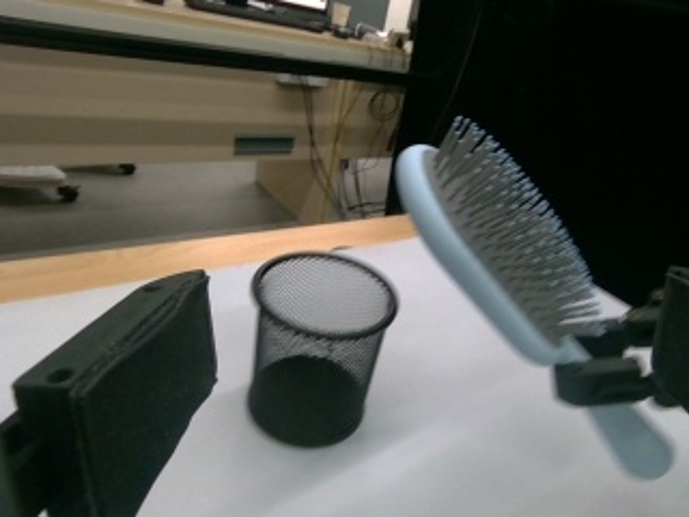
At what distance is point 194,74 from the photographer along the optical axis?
1.36 meters

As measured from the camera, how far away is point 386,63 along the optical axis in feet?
5.26

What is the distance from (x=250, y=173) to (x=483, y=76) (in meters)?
1.28

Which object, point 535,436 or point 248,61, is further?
point 248,61

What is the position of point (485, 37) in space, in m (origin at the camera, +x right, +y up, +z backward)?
(0.430, 0.671, -1.381)

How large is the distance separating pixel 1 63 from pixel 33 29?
35.4cm

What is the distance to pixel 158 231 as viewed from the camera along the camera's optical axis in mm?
1728

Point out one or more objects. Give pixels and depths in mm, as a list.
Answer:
- brush [498, 253]: 198 mm
- cup [319, 347]: 260 mm

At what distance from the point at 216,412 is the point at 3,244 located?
1.53m

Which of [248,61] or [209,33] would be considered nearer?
[248,61]

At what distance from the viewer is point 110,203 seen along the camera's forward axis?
1.84 meters

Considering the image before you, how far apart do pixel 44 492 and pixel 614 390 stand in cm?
22.0

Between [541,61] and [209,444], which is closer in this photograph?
[209,444]

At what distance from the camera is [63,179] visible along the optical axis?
1.77 metres

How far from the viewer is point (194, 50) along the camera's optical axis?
1.03 m

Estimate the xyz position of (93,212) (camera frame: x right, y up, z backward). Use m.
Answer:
(-0.902, 0.168, -1.767)

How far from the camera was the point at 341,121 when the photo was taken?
1672 millimetres

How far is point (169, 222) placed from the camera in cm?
179.2
